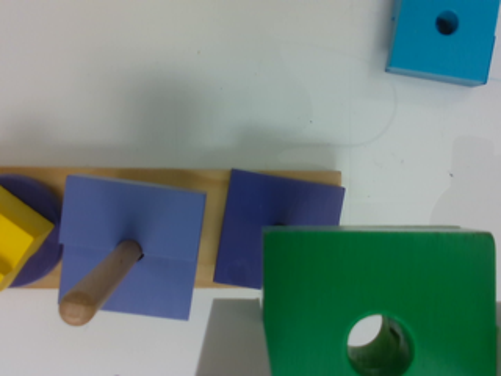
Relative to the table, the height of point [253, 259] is 32 mm.
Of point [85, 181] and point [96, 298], point [85, 181] is lower.
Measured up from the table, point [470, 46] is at 26 mm.
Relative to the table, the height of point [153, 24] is 0 mm.
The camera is 354 mm above the table.
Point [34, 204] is 41 mm above the table.
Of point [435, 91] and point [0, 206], point [435, 91] is lower.
